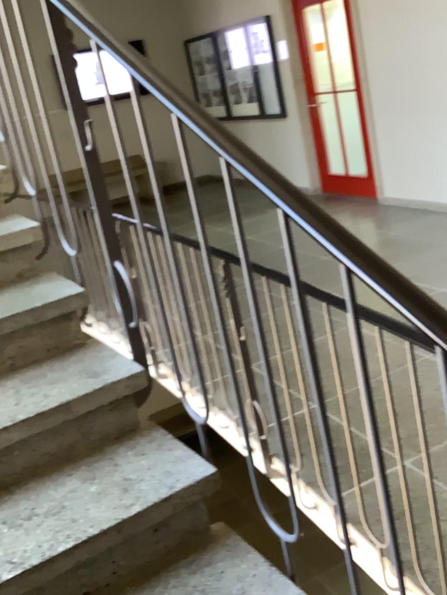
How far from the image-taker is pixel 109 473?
1.69 metres

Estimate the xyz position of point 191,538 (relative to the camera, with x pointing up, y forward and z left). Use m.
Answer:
(-0.53, 1.64, 0.07)

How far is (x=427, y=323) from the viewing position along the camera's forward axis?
981 millimetres

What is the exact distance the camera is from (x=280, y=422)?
321cm

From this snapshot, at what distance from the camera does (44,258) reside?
230cm

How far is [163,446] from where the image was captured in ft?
5.83

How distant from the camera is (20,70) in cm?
200

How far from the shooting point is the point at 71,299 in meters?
2.07

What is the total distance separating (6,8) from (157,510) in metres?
1.36

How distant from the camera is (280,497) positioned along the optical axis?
10.1ft

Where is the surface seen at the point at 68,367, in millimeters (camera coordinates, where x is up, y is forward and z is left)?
(-183, 1962, 407)

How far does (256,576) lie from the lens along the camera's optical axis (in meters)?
1.49

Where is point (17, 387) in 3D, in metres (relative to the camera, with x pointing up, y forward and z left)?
(-0.23, 1.88, 0.52)
